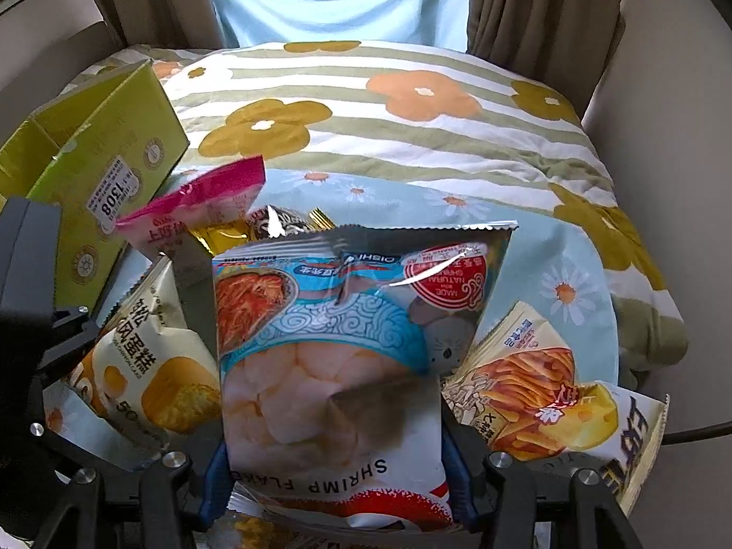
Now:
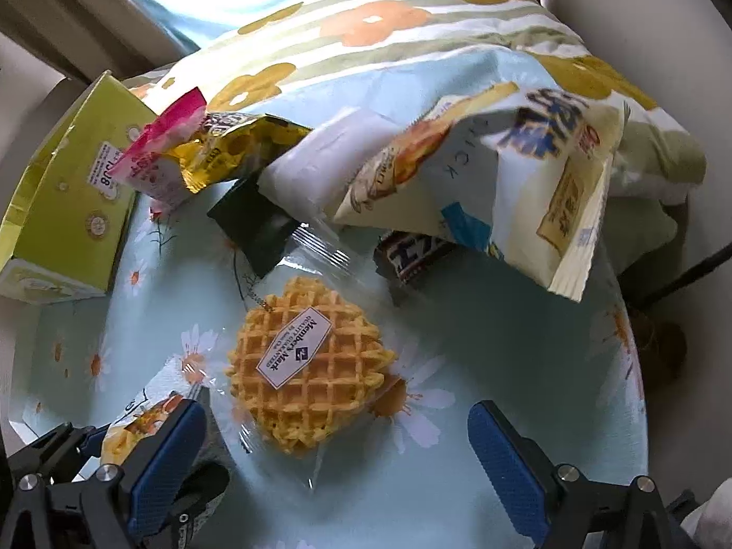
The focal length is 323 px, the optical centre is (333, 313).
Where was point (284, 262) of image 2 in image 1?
hidden
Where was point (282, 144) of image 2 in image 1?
hidden
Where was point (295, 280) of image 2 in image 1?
hidden
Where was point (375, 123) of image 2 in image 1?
hidden
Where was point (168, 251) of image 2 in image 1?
hidden
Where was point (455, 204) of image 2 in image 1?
hidden
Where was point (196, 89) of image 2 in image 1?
[259, 159]
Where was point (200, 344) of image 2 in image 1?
hidden
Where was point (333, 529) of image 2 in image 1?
out of view
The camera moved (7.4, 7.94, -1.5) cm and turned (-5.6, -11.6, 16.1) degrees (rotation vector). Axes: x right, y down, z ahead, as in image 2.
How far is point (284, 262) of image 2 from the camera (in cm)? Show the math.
Same point in image 1: hidden, so can't triangulate
Estimated depth ≈ 20.4 cm
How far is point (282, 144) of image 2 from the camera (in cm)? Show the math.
Same point in image 1: hidden, so can't triangulate
Estimated depth ≈ 20.8 cm
